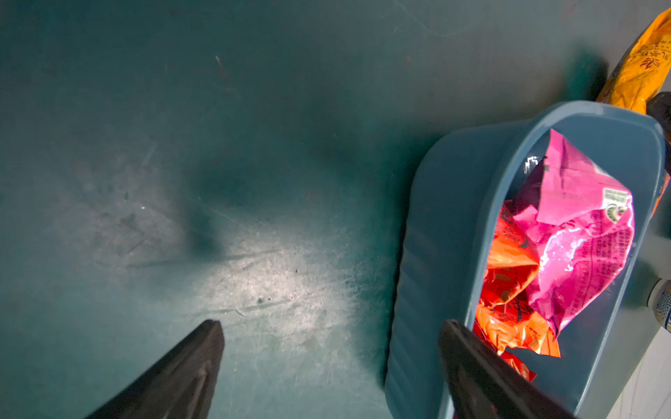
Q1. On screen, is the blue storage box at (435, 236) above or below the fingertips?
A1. above

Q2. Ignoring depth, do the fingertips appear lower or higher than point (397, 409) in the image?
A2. higher

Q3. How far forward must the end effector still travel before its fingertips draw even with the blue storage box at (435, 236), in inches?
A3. 1.6 inches

